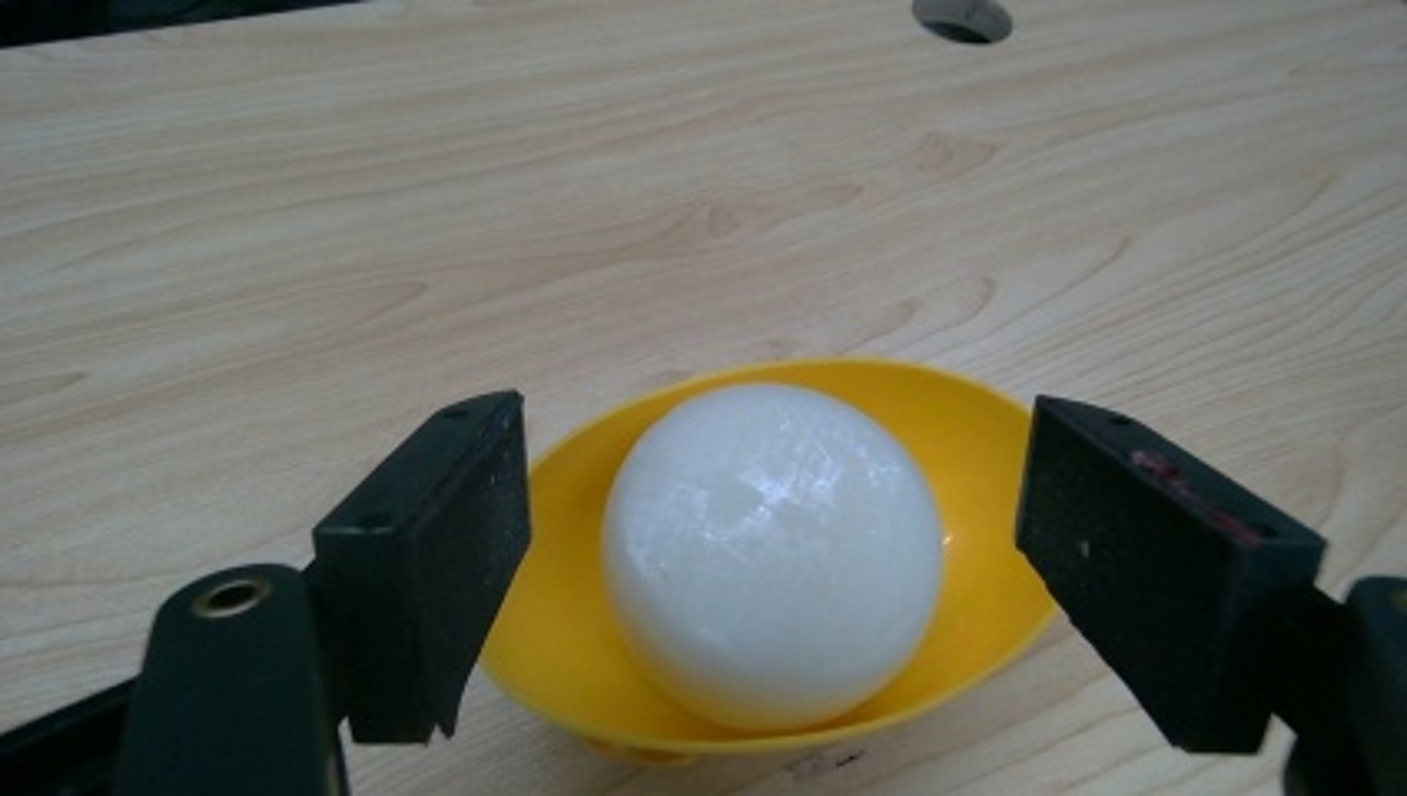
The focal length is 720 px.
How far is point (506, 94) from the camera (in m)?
0.293
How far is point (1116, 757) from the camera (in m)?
0.174
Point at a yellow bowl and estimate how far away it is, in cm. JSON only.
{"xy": [559, 661], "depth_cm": 14.1}
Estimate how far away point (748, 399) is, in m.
0.146
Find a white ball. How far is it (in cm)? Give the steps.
Position in the image: (774, 529)
Edge pixels: (773, 386), (773, 728)
Span in pixels = 728 − 386 = 342 px
Real span ≈ 6.4 cm
Distance from the camera = focal length × real span / span in pixels = 720 × 6.4 / 342 = 13.5 cm
